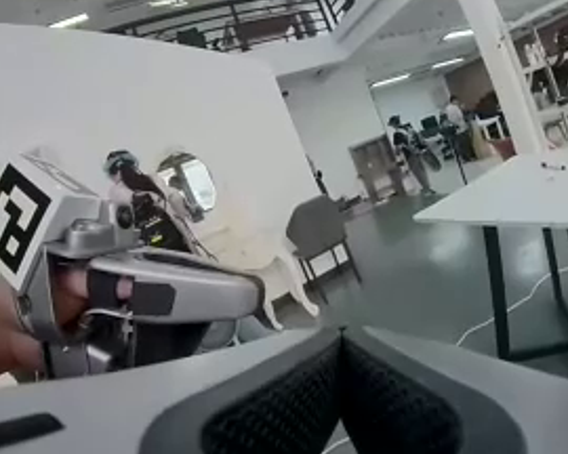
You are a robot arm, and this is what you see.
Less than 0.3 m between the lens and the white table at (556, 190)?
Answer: nope
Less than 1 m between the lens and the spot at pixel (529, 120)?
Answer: nope
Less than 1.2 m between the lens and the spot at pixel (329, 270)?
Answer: nope
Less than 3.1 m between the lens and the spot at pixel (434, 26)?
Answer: nope
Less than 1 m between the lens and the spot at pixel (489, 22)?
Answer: nope
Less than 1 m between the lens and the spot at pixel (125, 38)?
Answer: nope
